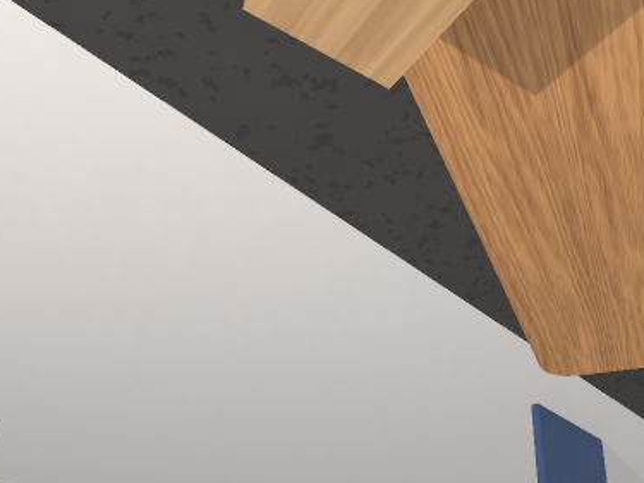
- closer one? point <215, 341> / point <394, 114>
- Point <394, 114> is nearer the lens.
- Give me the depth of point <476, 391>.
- 8.8ft from the camera.
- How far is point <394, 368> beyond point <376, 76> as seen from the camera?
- Roughly 7.9ft.
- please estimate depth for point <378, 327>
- 7.6ft.
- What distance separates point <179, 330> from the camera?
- Point <179, 330> sits about 8.0ft away.
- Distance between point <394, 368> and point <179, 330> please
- The distance is about 2.5ft.
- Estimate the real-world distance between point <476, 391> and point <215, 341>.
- 3.3ft or so.
